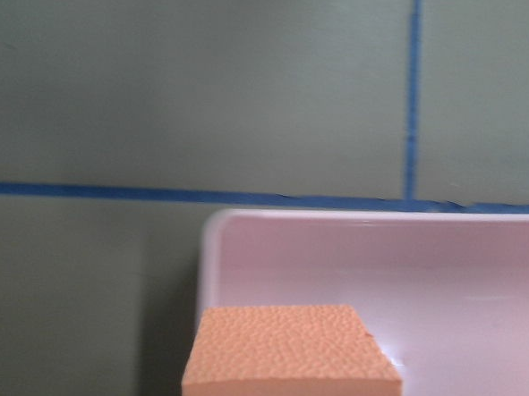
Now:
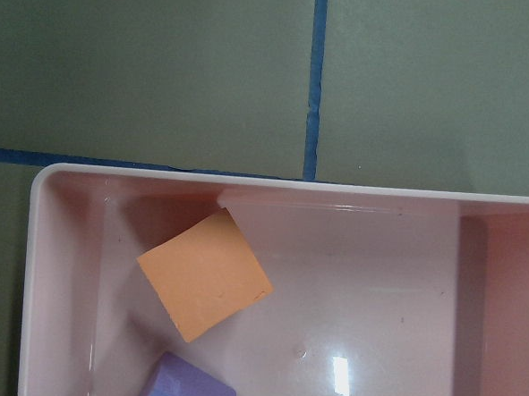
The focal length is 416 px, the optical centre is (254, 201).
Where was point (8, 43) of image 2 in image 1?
[126, 86]
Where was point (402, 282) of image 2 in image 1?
[496, 291]
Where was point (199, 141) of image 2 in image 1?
[306, 169]
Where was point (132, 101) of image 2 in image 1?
[244, 135]
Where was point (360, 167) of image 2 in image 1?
[454, 185]
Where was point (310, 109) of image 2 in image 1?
[407, 133]
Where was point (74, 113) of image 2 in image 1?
[191, 150]
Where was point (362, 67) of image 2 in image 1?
[453, 90]
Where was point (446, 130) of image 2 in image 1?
out of view
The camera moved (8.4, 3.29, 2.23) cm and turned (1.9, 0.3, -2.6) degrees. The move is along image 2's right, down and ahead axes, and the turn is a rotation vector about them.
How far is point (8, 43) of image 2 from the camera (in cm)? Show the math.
Same point in image 1: (126, 86)
Lens distortion: small
With the camera's turn undone = (126, 86) rotated by (-1.9, -0.3, 2.6) degrees = (130, 95)
Parallax in x = 130 - 8 = 122 px
Pixels from centre = 130 - 254 = -124 px
Depth = (focal length * move right - pixels from centre * move ahead) / parallax = (416 * 8.4 - (-124) * 2.23) / 122 = (3494.4 - (-276.52)) / 122 = 3770.92 / 122 = 30.9 cm
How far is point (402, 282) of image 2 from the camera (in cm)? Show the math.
Same point in image 1: (496, 291)
Lens distortion: small
With the camera's turn undone = (496, 291) rotated by (-1.9, -0.3, 2.6) degrees = (490, 316)
Parallax in x = 490 - 402 = 88 px
Pixels from centre = 490 - 254 = 236 px
Depth = (focal length * move right - pixels from centre * move ahead) / parallax = (416 * 8.4 - 236 * 2.23) / 88 = (3494.4 - 526.28) / 88 = 2968.12 / 88 = 33.7 cm
